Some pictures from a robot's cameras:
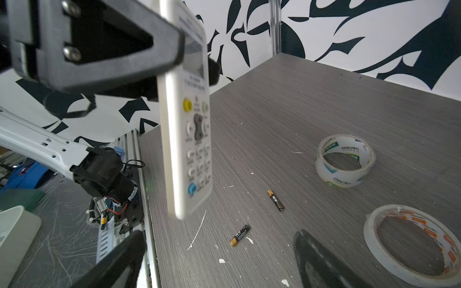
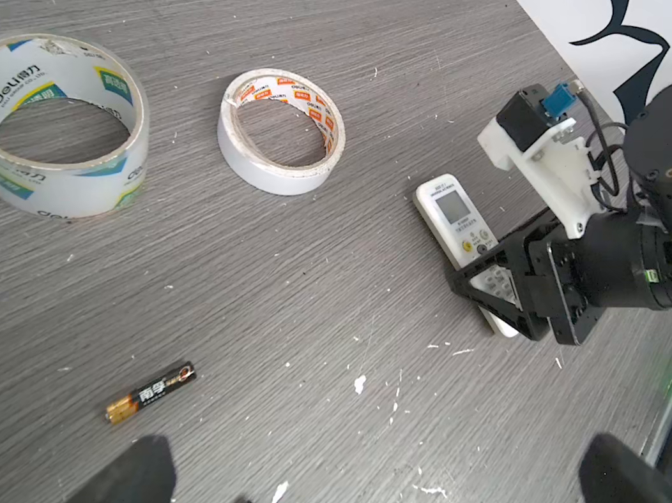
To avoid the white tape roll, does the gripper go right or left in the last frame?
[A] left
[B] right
B

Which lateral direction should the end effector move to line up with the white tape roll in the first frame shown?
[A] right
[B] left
A

